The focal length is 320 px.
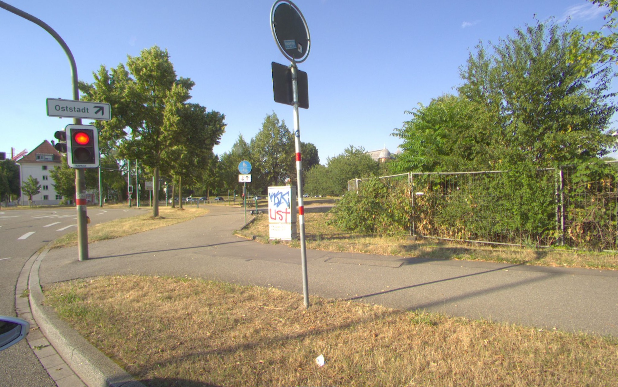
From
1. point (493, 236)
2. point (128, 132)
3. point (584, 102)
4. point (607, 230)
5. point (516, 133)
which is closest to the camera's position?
point (584, 102)

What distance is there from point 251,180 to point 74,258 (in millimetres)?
7337

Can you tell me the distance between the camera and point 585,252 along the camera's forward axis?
22.7 feet

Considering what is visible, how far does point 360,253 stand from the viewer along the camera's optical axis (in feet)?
23.7

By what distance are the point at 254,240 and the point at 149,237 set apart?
4.35 m

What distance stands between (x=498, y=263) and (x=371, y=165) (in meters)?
56.0

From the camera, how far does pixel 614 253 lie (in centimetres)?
658

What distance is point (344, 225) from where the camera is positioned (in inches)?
475

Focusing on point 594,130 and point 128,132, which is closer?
point 594,130

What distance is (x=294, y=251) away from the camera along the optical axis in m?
7.76

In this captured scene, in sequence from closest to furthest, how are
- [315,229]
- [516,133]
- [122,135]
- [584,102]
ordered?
[584,102], [516,133], [315,229], [122,135]

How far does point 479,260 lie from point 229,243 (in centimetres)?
647

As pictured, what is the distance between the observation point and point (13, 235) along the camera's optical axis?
13048 millimetres

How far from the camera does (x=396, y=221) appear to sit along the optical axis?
9436 millimetres

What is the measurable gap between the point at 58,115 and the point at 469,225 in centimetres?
1061

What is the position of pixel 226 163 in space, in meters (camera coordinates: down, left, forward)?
(-4.60, 10.98, 41.98)

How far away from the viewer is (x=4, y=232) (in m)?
14.0

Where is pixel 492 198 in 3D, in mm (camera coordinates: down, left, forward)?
(-28, -4881, 8433)

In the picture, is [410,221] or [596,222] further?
[410,221]

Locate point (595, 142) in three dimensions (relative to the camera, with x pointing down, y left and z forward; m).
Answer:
(-1.20, -6.22, 6.86)

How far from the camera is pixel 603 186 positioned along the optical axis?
6.88 m

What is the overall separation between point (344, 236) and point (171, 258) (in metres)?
5.31
